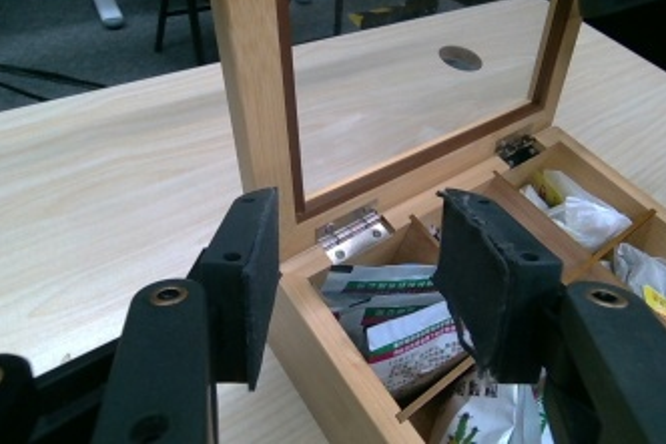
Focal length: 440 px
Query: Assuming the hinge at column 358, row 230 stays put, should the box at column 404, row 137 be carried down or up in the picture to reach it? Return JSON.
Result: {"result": "down"}
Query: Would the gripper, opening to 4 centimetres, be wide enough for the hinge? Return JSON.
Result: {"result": true}
